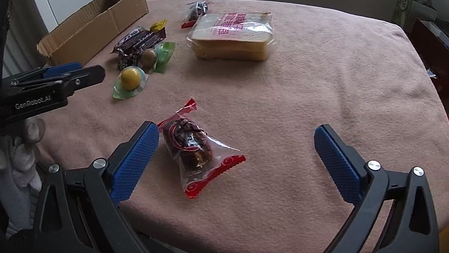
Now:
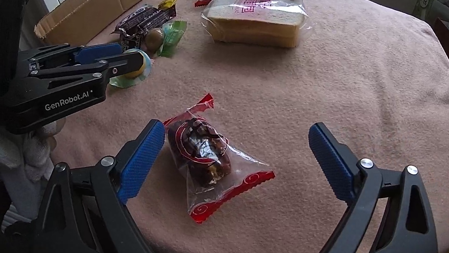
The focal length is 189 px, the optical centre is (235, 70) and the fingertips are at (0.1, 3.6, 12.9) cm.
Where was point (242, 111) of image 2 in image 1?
[221, 113]
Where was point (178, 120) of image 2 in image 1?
[170, 121]
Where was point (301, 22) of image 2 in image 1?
[269, 38]
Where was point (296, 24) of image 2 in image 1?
[264, 40]
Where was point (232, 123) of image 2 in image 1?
[213, 122]
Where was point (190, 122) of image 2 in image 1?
[179, 121]
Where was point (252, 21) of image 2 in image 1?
[228, 41]
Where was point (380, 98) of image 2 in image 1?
[341, 97]
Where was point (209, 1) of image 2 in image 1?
[194, 23]
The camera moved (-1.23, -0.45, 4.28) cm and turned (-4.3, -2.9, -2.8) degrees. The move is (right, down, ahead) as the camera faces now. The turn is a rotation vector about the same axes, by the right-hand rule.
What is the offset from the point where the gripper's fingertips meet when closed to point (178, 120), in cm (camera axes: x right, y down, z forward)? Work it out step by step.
In image 1: (170, 121)
Lens distortion: small
With the camera's turn undone = (170, 121) rotated by (4.3, 2.9, 2.8) degrees = (180, 102)
Shift in y = 102 - 120 = -18 px
Pixels from centre = 102 - 70 = 32 px
Depth = (focal length * move down - pixels from centre * move ahead) / shift = (189 * (-0.45) - 32 * 4.28) / (-18) = (-85.05 - 136.96) / (-18) = -222.01 / (-18) = 12.3 cm
Right of the camera ~ -3.9 cm
Down from the camera ~ 3.5 cm
Offset = (right, down, depth) - fingertips = (-3.9, 3.5, 12.3) - (0.1, 3.6, 12.9) = (-4.0, -0.1, -0.6) cm
Would the fingertips close on that exact spot? maybe
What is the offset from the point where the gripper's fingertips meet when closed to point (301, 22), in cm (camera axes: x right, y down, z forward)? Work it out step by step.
In image 1: (269, 38)
Lens distortion: too large to triangulate
Estimated depth ~ 17.8 cm
Right of the camera ~ 6.7 cm
Down from the camera ~ -4.9 cm
Offset = (right, down, depth) - fingertips = (6.7, -4.9, 17.8) - (0.1, 3.6, 12.9) = (6.6, -8.5, 4.9) cm
Would the fingertips close on that exact spot? no
